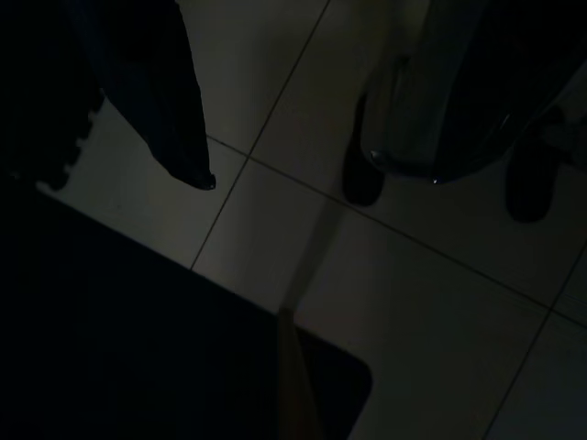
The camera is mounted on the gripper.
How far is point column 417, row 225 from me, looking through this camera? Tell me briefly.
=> 628 mm or so.
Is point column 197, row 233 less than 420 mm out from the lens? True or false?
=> false
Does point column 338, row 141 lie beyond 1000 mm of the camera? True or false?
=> false
